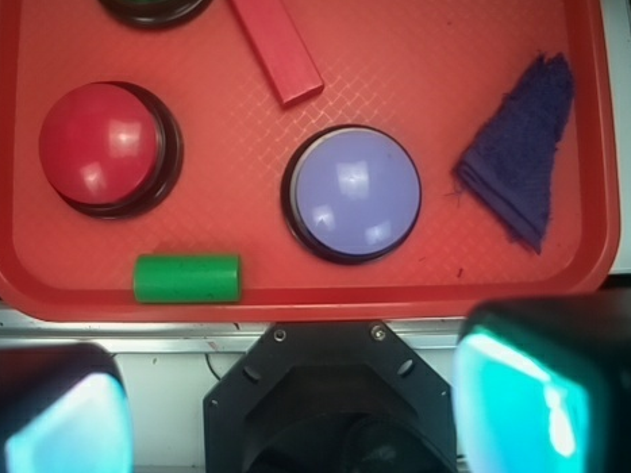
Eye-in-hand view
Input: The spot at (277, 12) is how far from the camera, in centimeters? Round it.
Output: 26 centimeters
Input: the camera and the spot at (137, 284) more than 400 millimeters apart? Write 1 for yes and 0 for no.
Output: 0
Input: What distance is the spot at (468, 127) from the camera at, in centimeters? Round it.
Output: 29 centimeters
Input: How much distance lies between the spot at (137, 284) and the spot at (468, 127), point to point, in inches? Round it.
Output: 9 inches
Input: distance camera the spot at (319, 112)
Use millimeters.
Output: 280 millimeters
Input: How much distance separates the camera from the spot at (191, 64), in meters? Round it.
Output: 0.28 meters
